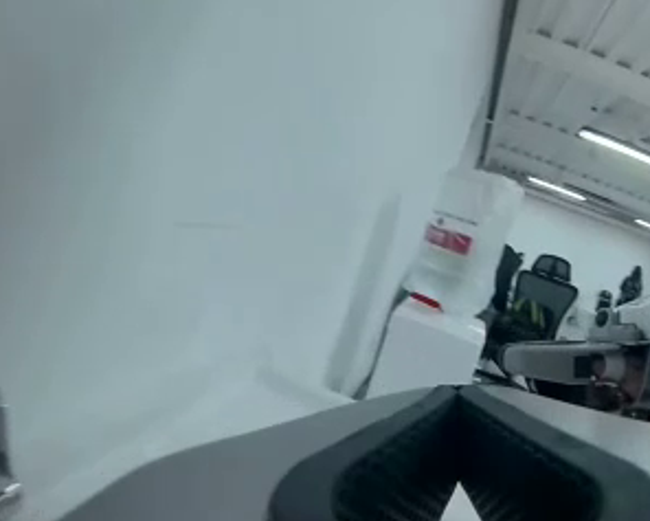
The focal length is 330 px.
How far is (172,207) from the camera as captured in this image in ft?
1.209

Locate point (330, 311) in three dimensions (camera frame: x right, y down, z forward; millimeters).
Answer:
(13, 145, 978)

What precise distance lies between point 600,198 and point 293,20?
5727 mm

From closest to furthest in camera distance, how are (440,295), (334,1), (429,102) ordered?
(334,1), (440,295), (429,102)

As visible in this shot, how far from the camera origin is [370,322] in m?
1.546

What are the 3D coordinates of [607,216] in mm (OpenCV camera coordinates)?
(4546, -673, 4037)

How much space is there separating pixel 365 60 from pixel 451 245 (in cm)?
55.8

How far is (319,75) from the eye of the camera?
0.489 meters

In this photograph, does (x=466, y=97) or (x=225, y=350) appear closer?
(x=225, y=350)

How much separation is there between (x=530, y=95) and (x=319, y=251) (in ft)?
12.196

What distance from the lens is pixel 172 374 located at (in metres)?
0.454

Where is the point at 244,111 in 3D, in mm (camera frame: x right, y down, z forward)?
(-105, -177, 398)

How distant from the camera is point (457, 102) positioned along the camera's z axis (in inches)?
63.68

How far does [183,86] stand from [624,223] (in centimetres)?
613.0

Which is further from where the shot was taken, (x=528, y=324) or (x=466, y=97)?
(x=528, y=324)

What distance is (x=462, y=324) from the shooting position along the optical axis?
95.4 cm

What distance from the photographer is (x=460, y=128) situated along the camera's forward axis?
78.51 inches

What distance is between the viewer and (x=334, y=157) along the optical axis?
656 millimetres

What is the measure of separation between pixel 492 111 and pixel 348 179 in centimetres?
388.0

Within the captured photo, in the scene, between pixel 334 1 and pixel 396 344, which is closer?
pixel 334 1

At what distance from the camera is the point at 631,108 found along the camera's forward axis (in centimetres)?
208.5

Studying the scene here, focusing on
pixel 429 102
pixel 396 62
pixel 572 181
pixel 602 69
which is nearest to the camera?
pixel 396 62

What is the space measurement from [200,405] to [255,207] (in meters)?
0.309
